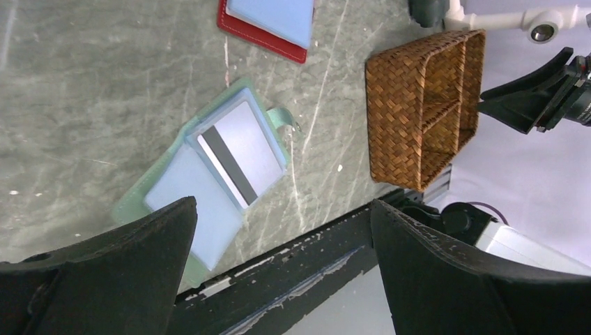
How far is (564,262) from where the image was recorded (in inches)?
15.56

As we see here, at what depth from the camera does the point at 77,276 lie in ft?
0.223

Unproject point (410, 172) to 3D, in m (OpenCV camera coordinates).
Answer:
(0.161, 0.004, 0.418)

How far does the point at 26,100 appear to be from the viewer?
0.169m

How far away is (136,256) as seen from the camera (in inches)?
3.68

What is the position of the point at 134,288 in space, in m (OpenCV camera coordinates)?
(-0.050, 0.037, 0.093)

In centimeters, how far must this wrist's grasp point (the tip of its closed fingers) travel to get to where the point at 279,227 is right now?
20.2

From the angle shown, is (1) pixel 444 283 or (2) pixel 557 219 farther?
(2) pixel 557 219

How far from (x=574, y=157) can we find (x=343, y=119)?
0.547 meters

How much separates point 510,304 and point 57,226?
0.775 feet

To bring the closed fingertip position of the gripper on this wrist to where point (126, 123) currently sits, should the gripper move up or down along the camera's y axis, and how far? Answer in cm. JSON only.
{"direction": "up", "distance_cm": 4.9}

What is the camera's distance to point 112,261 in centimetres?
8.1

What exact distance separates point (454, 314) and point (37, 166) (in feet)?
0.732

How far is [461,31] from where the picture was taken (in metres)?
0.481

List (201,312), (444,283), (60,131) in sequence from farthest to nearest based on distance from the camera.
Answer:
(201,312) > (60,131) > (444,283)

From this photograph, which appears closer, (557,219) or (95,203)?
(95,203)

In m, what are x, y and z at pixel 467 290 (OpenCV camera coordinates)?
(0.038, 0.027, 0.066)

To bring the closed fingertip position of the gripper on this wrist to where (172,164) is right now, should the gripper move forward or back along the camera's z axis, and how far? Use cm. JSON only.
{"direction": "forward", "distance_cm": 8.0}

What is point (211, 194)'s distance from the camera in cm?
25.5

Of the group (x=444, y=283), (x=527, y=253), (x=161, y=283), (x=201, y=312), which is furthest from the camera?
(x=527, y=253)

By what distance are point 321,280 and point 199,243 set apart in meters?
0.224

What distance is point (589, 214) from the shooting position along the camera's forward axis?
60.4 centimetres

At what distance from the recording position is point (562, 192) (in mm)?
627

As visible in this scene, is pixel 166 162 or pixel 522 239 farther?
pixel 522 239

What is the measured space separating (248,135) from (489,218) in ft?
1.324

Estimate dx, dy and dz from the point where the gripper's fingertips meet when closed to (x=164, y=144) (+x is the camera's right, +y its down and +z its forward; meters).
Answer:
(-0.094, -0.037, 0.081)

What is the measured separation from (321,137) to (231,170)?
5.61 inches
